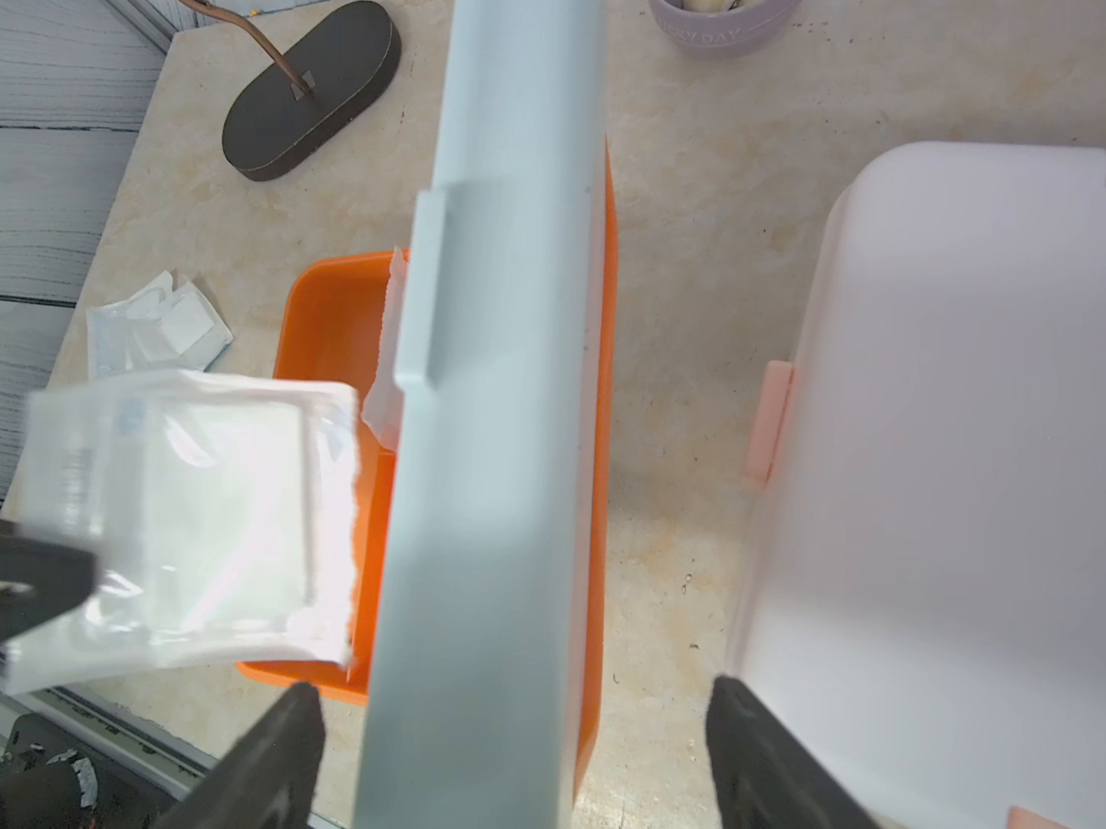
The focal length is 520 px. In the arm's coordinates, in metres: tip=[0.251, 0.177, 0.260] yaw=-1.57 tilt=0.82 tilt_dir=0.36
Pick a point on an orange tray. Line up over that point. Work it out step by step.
Orange tray: at (335, 303)
Going straight down, the gripper lands at: (659, 597)
Gap right in the picture ≈ -0.168 m
Gap up in the picture ≈ 0.158 m
Picture right, in the arm's axes = (cos(yaw), sin(yaw)) = (cos(-1.57), sin(-1.57)) = (0.001, -1.000)
Picture up, in the arm's axes = (-sin(yaw), cos(yaw)) = (1.000, 0.001)
Move = gap right × picture right + gap up × picture up = -0.168 × (0.001, -1.000) + 0.158 × (1.000, 0.001) = (0.158, 0.168) m
New position = tip + move = (0.251, 0.177) + (0.158, 0.168) = (0.409, 0.345) m
Length of the move = √(0.158² + 0.168²) = 0.231 m
Lined up before moving (within 0.02 m)? 0.231 ≥ 0.02, so no
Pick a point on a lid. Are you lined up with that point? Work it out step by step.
Lid: at (995, 635)
Going straight down, the gripper lands at: (659, 597)
Gap right in the picture ≈ 0.107 m
Gap up in the picture ≈ 0.004 m
Picture right, in the arm's axes = (cos(yaw), sin(yaw)) = (cos(-1.57), sin(-1.57)) = (0.001, -1.000)
Picture up, in the arm's axes = (-sin(yaw), cos(yaw)) = (1.000, 0.001)
Move = gap right × picture right + gap up × picture up = 0.107 × (0.001, -1.000) + 0.004 × (1.000, 0.001) = (0.004, -0.107) m
New position = tip + move = (0.251, 0.177) + (0.004, -0.107) = (0.255, 0.070) m
Length of the move = √(0.004² + (-0.107)²) = 0.107 m
Lined up (within 0.02 m)? 0.107 ≥ 0.02, so no
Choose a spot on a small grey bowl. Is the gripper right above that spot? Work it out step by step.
Small grey bowl: at (723, 34)
Going straight down, the gripper lands at: (659, 597)
Gap right in the picture ≈ 0.070 m
Gap up in the picture ≈ 0.338 m
Picture right, in the arm's axes = (cos(yaw), sin(yaw)) = (cos(-1.57), sin(-1.57)) = (0.001, -1.000)
Picture up, in the arm's axes = (-sin(yaw), cos(yaw)) = (1.000, 0.001)
Move = gap right × picture right + gap up × picture up = 0.070 × (0.001, -1.000) + 0.338 × (1.000, 0.001) = (0.338, -0.070) m
New position = tip + move = (0.251, 0.177) + (0.338, -0.070) = (0.589, 0.107) m
Length of the move = √(0.338² + (-0.070)²) = 0.345 m
Lined up (within 0.02 m)? 0.345 ≥ 0.02, so no
